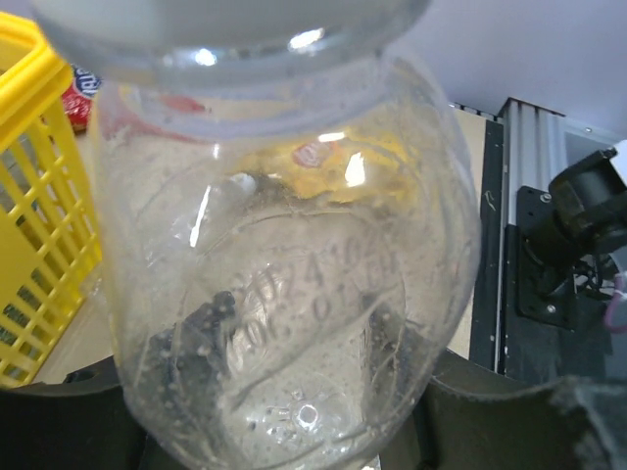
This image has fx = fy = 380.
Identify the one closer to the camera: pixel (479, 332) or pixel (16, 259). The nearer one is pixel (16, 259).
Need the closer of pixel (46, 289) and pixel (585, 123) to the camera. Closer: pixel (46, 289)
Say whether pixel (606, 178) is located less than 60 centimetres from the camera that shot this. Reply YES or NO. YES
